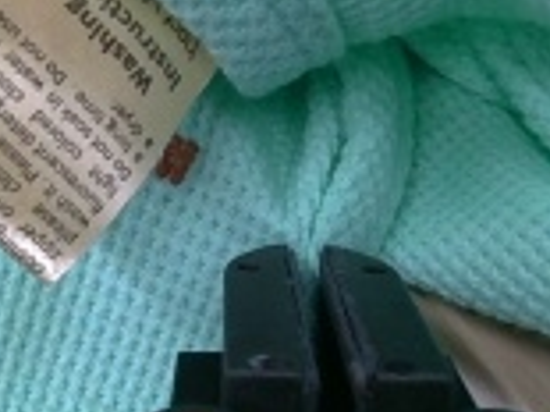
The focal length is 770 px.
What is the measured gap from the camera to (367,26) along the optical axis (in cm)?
9.7

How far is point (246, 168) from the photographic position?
0.108 meters

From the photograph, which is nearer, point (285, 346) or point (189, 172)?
point (285, 346)

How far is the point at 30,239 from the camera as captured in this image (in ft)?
0.267

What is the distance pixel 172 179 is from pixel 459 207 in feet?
0.128

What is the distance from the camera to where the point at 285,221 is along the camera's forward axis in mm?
107

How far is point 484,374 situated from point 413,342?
0.090 feet

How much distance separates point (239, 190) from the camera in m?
0.108

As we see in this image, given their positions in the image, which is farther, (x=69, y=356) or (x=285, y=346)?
(x=69, y=356)

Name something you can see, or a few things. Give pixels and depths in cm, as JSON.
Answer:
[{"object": "mint-green cloth", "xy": [8, 342], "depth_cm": 9.7}]

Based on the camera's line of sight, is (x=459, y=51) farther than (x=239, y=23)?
Yes

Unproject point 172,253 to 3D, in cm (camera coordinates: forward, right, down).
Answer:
(10.5, -1.4, 0.7)

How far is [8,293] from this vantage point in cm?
9.9

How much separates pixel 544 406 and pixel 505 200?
0.027 meters

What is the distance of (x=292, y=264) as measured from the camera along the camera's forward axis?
95mm

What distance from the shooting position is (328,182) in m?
0.107

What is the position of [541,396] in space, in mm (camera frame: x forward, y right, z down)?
(97, 33, 24)
